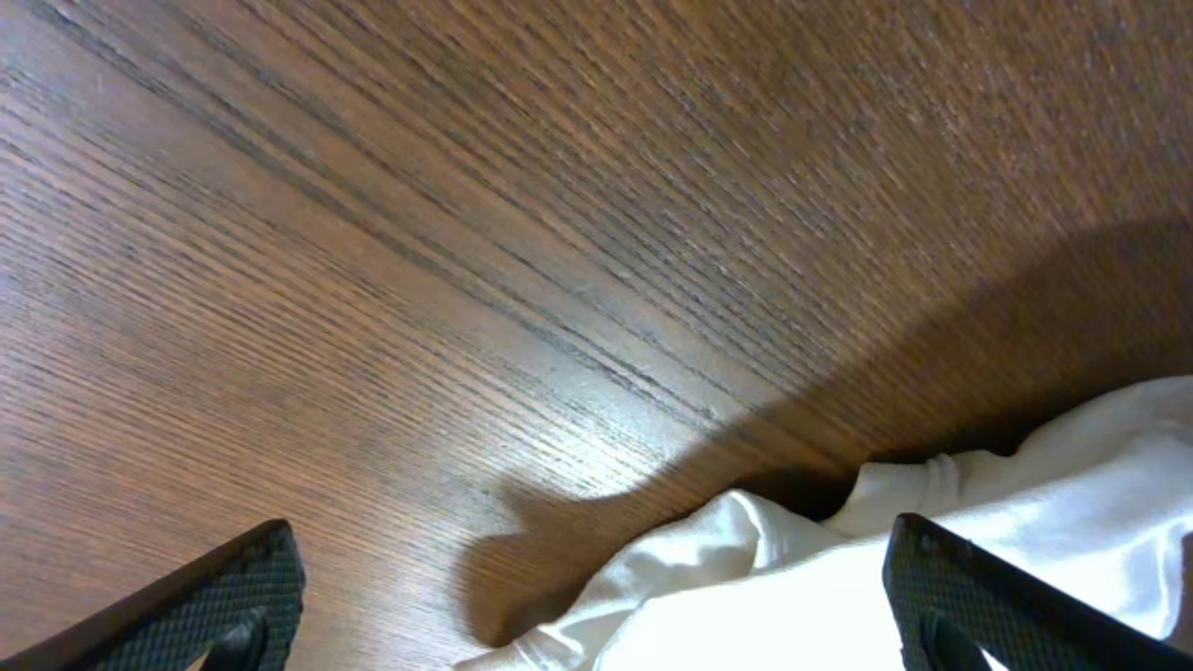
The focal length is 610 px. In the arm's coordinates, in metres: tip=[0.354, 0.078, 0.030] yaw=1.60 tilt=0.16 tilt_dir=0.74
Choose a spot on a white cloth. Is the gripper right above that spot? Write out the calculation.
White cloth: at (742, 589)
Where the gripper would land: (574, 388)
Error right in the image ≈ 0.037 m
Error up in the image ≈ -0.045 m
Image right, in the arm's axes = (cos(yaw), sin(yaw)) = (cos(1.60), sin(1.60)) = (-0.029, 1.000)
Image up, in the arm's axes = (-sin(yaw), cos(yaw)) = (-1.000, -0.029)
Move = error right · image right + error up · image up = 0.037 · (-0.029, 1.000) + (-0.045) · (-1.000, -0.029) = (0.044, 0.038) m
New position = tip + move = (0.354, 0.078) + (0.044, 0.038) = (0.398, 0.116) m
Distance to move = √(0.044² + 0.038²) = 0.058 m
Lined up (within 0.02 m)? 0.058 ≥ 0.02, so no
